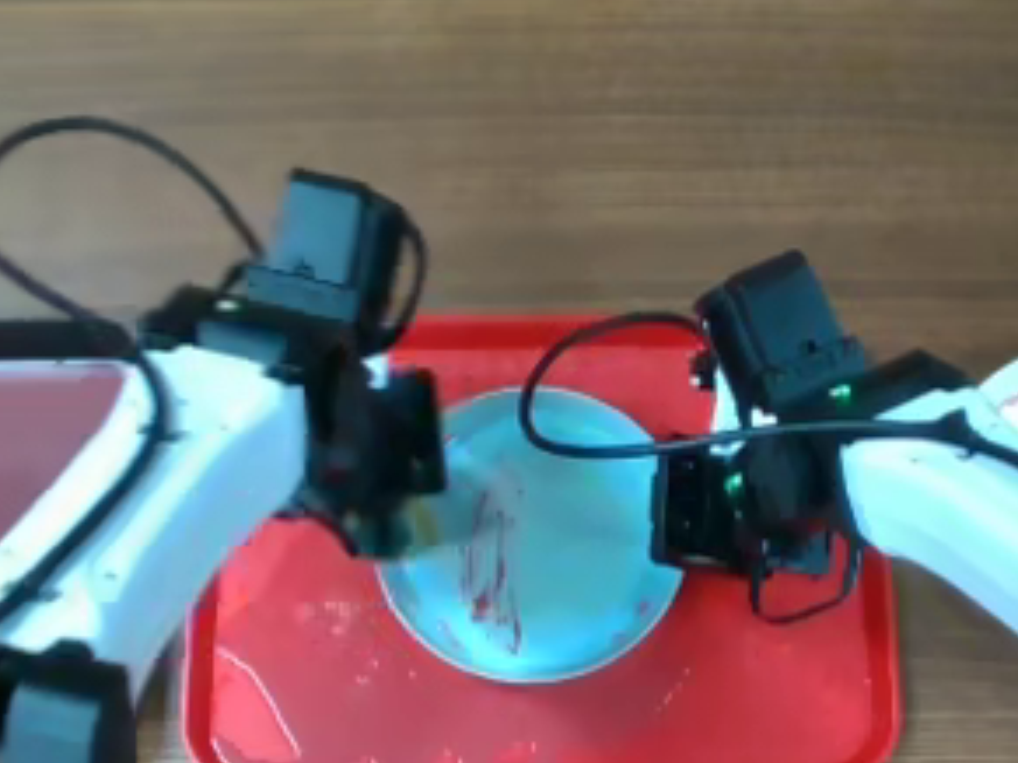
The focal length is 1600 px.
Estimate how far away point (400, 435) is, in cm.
80.4
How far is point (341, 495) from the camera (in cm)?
80.4
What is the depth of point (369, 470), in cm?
78.0
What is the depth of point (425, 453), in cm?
80.2
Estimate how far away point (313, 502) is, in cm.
80.6
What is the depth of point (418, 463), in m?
0.802
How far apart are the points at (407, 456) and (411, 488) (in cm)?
1.6
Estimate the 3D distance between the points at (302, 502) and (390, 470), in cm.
4.7
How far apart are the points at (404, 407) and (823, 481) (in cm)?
22.9
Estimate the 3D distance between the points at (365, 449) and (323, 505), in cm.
6.5
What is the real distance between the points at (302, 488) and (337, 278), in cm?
15.0
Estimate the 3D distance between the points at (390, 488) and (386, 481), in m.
0.004
